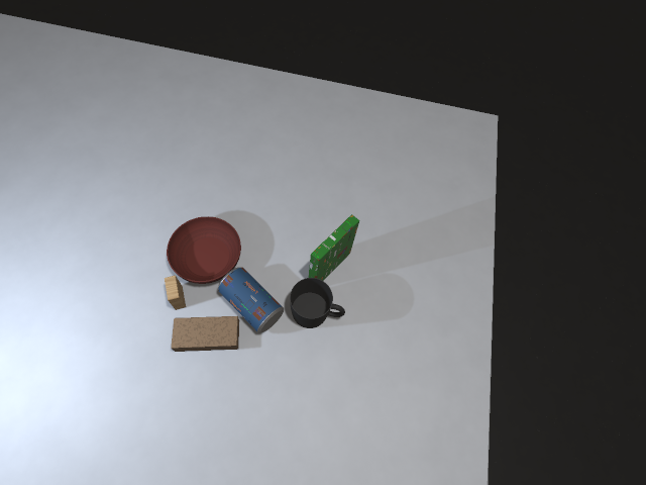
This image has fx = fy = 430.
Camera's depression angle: 63°
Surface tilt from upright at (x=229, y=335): 90°
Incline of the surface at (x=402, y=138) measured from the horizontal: 0°
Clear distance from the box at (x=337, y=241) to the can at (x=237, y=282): 8 centimetres
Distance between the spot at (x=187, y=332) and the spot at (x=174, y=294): 7 centimetres
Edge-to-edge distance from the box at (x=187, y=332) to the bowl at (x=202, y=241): 7 centimetres
